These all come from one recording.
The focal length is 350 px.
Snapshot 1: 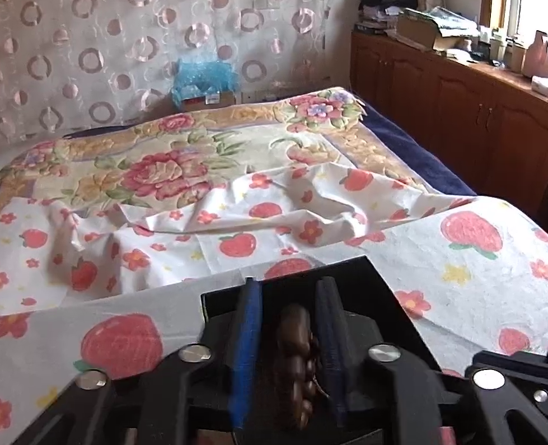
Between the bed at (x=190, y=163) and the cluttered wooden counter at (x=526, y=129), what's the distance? My estimate is 1.262 m.
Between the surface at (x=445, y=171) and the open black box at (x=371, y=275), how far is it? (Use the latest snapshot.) Looks like 0.880 m.
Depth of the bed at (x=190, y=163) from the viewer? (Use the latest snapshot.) Looks like 1.053 m.
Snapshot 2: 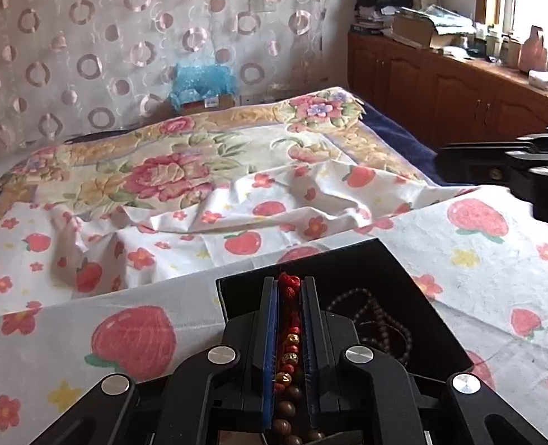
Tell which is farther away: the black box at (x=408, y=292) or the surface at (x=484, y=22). Looks like the surface at (x=484, y=22).
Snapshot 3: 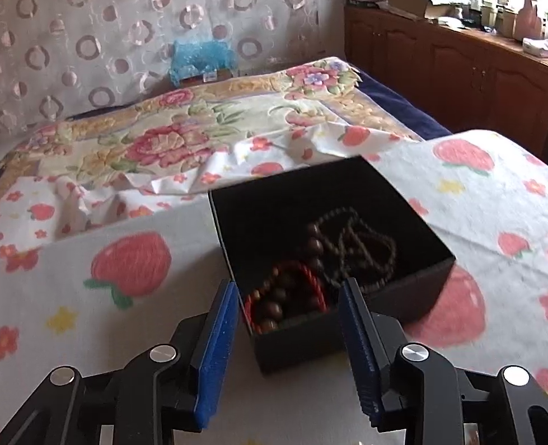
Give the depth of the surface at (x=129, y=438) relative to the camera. Maybe 0.052 m.
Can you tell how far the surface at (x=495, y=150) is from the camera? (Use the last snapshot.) 0.371 m or so.
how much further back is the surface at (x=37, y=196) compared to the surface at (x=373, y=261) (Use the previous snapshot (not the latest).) The surface at (x=37, y=196) is 0.621 m farther back.
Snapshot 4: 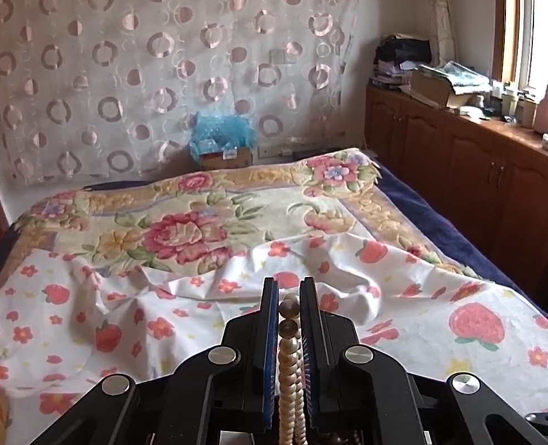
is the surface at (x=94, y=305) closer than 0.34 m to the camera No.
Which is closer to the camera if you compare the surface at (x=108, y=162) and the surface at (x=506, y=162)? The surface at (x=506, y=162).
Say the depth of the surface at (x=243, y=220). It's roughly 1.131 m from the lens.
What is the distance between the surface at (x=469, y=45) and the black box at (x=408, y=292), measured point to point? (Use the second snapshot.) About 1.777 m, straight-line.
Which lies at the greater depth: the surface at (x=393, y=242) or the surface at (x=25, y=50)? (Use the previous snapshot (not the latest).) Farther: the surface at (x=25, y=50)
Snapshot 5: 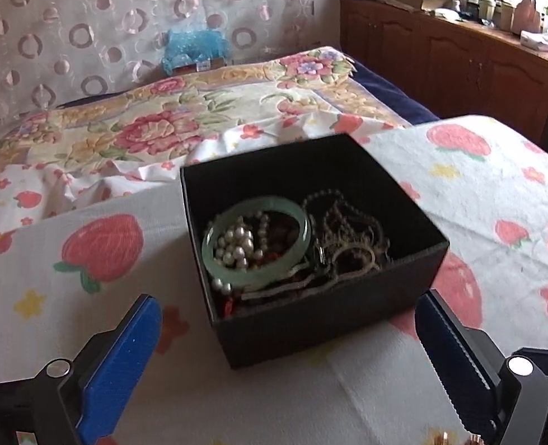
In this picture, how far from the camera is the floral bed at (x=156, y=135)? Estimated at 0.969 m.
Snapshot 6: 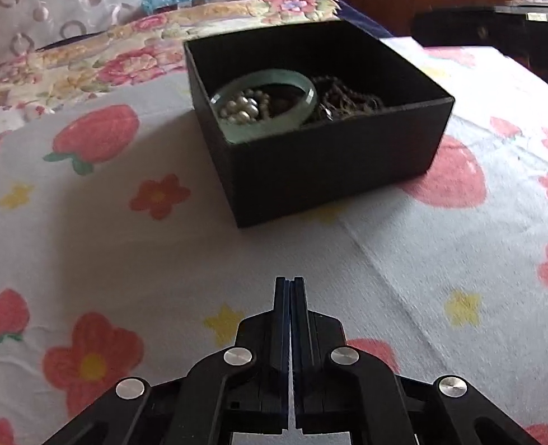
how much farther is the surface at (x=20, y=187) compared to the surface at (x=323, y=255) Estimated 0.034 m.
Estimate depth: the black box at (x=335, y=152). It's about 0.157 m away.
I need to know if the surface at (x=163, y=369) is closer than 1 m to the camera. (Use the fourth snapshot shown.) Yes.
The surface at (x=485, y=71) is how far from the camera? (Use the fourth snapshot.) Its depth is about 1.566 m.
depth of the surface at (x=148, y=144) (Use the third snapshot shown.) Depth: 1.034 m.
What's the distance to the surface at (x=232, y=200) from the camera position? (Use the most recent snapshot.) Roughly 0.167 m from the viewpoint.
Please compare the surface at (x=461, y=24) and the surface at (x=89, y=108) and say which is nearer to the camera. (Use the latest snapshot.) The surface at (x=461, y=24), by the look of it.
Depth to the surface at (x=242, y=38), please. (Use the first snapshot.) I'd say 1.797 m.
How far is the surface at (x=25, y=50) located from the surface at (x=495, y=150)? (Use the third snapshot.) About 2.153 m, straight-line.
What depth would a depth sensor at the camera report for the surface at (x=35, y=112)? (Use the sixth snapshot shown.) I'd say 0.723 m.
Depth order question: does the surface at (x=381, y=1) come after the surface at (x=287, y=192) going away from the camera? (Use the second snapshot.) Yes.
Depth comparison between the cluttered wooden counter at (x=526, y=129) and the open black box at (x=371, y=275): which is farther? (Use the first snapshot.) The cluttered wooden counter, it's more distant.
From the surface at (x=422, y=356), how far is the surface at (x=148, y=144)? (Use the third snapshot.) My estimate is 1.093 m.
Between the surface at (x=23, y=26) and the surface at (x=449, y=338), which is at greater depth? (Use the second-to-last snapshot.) The surface at (x=23, y=26) is farther.
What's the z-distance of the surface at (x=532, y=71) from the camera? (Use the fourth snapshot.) Estimated at 1.405 m.
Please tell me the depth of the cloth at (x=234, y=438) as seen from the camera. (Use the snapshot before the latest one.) Roughly 0.152 m.
